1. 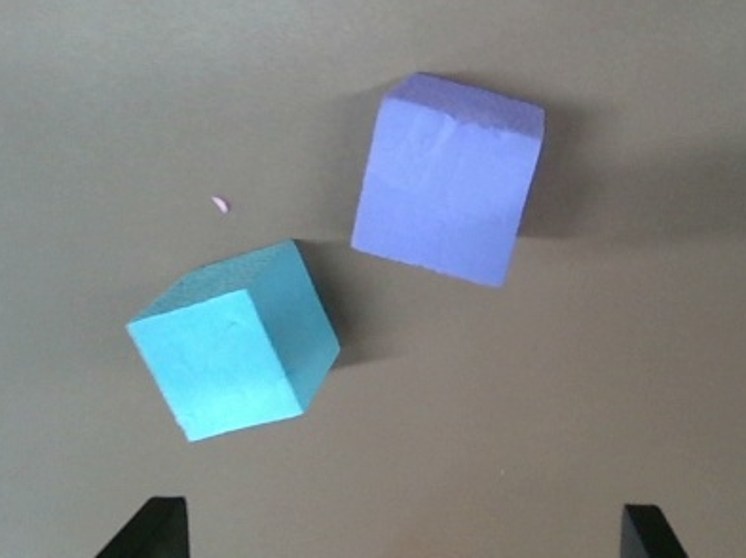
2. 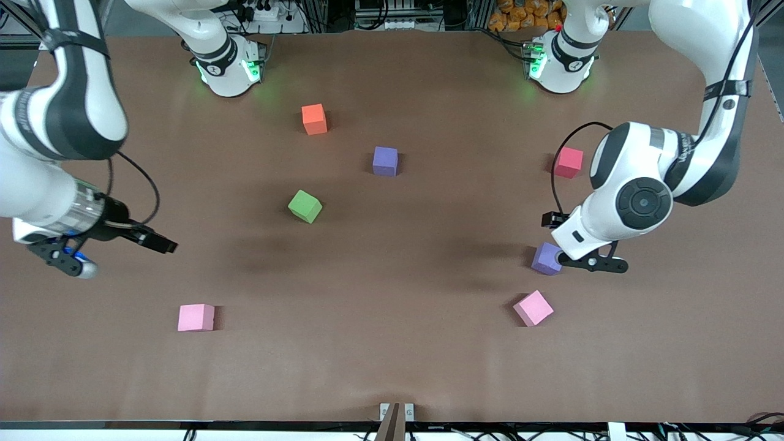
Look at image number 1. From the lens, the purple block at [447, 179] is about 266 mm away.
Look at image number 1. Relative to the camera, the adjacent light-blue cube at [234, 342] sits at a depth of 305 mm.
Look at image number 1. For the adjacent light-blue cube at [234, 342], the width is 80 mm.
